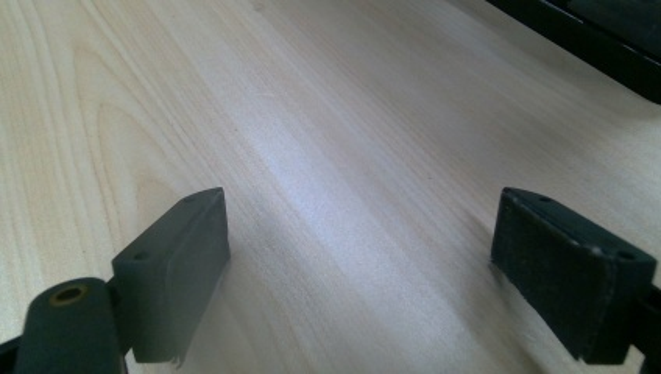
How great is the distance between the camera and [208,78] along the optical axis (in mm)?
139

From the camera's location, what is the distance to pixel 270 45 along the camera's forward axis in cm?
14.8

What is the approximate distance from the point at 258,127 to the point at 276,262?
0.053 metres

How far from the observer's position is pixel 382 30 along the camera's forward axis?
15.2 cm

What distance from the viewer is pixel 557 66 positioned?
0.139 metres

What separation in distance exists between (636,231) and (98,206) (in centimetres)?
17.1

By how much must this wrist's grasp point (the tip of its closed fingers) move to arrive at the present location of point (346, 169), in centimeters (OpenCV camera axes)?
(-0.3, -1.3, 0.4)

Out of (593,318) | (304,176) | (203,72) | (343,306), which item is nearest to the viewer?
(593,318)

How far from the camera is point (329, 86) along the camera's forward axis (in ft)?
0.446

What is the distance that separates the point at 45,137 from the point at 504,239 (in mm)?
158

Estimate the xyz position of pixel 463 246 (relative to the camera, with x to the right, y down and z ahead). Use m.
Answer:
(0.040, 0.018, 0.102)

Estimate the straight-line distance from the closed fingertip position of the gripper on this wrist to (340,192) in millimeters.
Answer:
7

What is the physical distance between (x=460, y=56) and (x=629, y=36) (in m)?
0.061

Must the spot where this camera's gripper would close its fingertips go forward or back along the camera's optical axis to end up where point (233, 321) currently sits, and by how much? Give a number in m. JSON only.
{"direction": "back", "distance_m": 0.019}

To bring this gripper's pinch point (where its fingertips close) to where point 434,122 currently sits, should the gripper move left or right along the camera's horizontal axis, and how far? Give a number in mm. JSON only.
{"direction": "right", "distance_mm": 30}

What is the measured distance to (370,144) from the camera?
12.2 centimetres

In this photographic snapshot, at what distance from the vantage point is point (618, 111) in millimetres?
127

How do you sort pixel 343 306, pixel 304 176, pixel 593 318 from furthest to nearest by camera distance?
pixel 304 176
pixel 343 306
pixel 593 318

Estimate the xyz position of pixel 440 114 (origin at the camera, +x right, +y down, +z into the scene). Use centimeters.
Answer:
(4.2, -2.7, 12.8)

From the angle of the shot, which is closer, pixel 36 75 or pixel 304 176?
pixel 304 176

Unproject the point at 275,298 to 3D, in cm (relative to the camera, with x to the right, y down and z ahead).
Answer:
(-1.6, 3.2, 9.6)

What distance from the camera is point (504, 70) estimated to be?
0.138 meters

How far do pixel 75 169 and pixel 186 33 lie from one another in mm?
76

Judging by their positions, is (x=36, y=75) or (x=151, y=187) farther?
(x=36, y=75)

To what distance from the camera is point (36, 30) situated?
0.512 feet

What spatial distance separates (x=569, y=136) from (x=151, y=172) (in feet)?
0.490

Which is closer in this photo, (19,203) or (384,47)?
(19,203)
